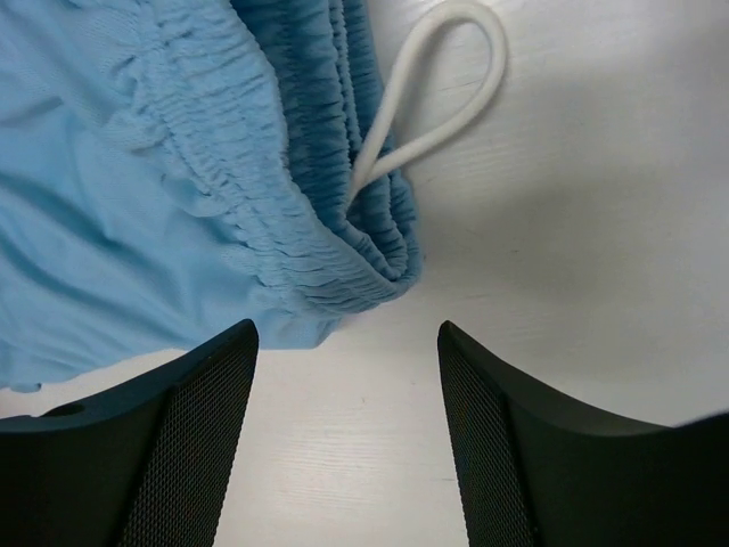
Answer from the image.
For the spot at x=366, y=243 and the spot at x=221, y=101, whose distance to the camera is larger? The spot at x=366, y=243.
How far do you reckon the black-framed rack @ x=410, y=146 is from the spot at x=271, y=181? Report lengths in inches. Black-framed rack not visible.
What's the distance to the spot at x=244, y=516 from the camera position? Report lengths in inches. Roughly 15.5 inches.
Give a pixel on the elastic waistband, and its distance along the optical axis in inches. x=330, y=228, 6.7 inches
